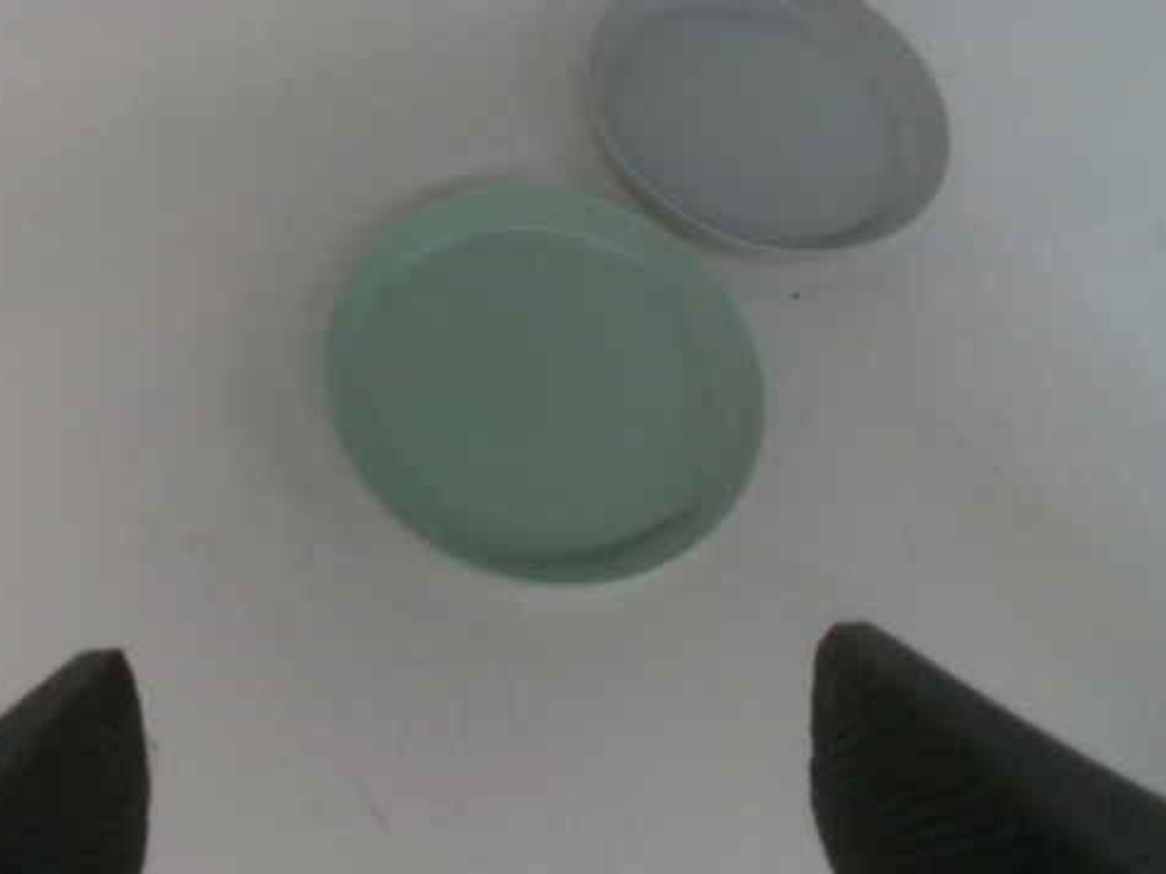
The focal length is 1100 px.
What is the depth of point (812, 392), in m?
0.50
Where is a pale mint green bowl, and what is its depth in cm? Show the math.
Position in the image: (542, 379)
Opposite edges: (337, 307), (753, 463)
Size in pixels = √((753 − 337)² + (463 − 307)²) = 444 px
Real size ≈ 18.2 cm
Distance = focal length × real size / size in pixels = 1100 × 18.2 / 444 = 45.1 cm
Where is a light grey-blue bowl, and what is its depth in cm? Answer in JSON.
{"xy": [766, 117], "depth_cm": 58.5}
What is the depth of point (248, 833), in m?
0.38
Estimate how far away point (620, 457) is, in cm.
45.1
